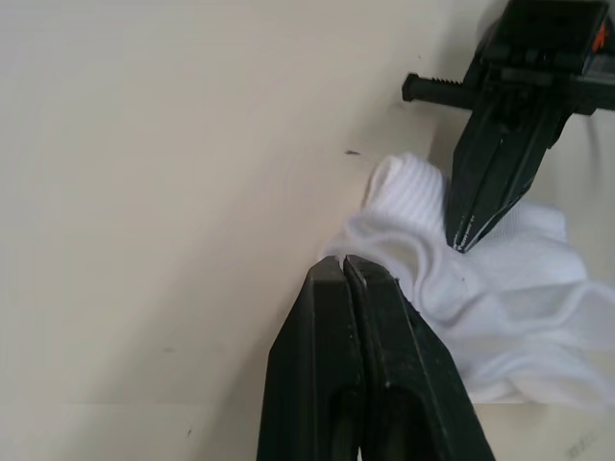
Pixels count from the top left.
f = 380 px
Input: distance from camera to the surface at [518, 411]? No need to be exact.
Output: Estimated at 5 in.
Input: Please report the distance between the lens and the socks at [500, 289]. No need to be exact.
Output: 5 in.
